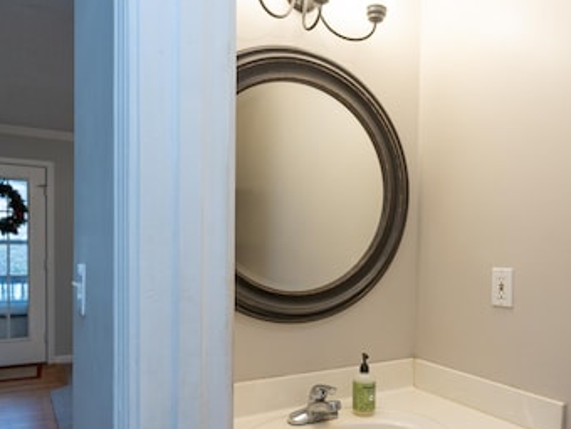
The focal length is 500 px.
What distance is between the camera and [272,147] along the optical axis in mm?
1387

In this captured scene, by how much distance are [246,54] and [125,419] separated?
3.25 ft

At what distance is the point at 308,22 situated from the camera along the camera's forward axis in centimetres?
142

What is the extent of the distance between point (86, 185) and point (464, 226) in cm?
104

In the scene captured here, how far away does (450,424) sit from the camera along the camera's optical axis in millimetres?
1283

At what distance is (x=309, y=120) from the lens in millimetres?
1437

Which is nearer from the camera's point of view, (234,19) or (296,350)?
(234,19)

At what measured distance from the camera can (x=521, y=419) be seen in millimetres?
1251

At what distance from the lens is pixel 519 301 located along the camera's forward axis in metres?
1.28

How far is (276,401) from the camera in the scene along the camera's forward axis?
1.37m

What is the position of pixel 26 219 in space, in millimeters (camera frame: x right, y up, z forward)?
(-2332, -54, 4677)

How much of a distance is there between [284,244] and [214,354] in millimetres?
797

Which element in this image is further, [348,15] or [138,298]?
[348,15]

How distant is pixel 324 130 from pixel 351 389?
2.53 ft

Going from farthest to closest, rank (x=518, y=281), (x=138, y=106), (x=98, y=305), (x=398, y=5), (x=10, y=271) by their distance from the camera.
1. (x=10, y=271)
2. (x=398, y=5)
3. (x=518, y=281)
4. (x=98, y=305)
5. (x=138, y=106)

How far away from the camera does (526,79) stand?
1287mm

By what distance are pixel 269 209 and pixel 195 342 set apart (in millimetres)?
807

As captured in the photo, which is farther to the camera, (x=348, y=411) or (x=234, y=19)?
(x=348, y=411)

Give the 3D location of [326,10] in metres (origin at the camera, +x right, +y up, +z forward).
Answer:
(0.12, 0.59, 1.46)

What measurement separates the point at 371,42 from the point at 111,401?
1.28 meters

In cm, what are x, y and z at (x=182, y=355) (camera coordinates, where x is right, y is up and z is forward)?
(-12, -17, 58)

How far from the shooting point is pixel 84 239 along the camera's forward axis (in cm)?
94

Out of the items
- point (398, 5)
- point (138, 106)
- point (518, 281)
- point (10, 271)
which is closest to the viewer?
point (138, 106)
